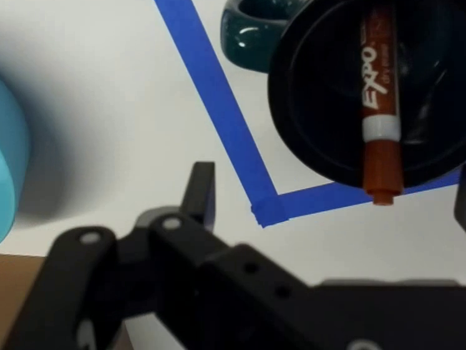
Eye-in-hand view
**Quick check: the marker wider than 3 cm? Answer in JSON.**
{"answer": false}

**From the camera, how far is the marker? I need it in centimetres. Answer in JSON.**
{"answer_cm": 21.6}

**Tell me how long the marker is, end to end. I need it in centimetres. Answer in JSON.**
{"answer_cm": 9.9}

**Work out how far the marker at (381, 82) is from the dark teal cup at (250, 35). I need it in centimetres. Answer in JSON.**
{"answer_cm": 6.6}

